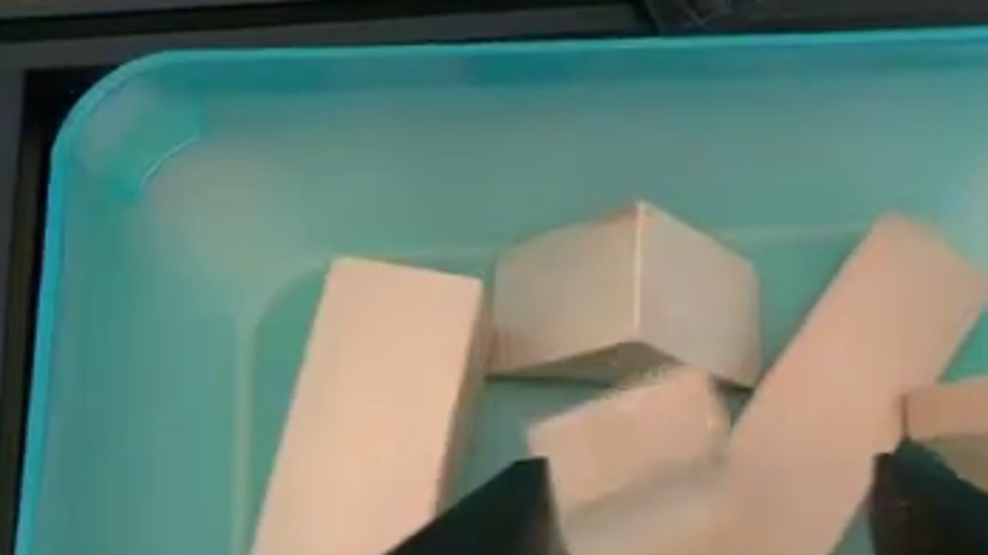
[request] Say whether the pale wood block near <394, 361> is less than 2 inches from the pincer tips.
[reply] no
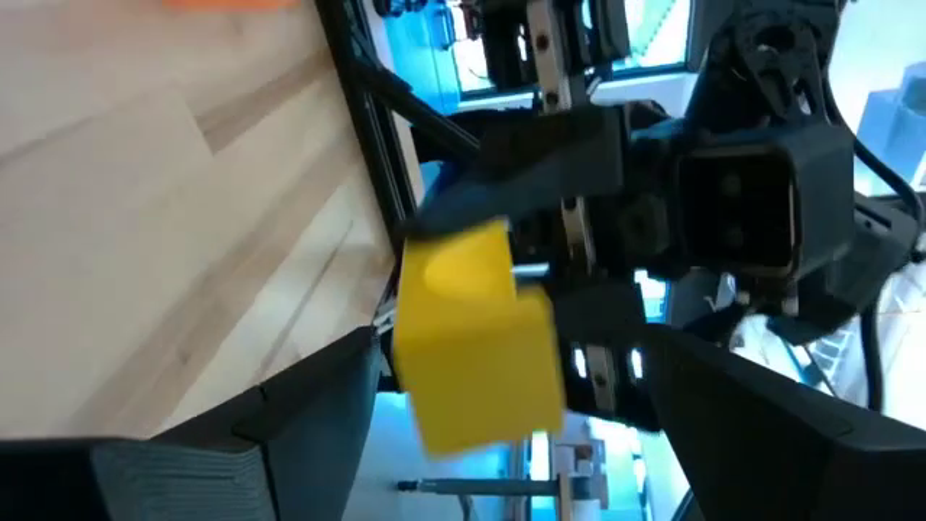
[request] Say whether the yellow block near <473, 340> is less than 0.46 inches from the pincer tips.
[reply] no
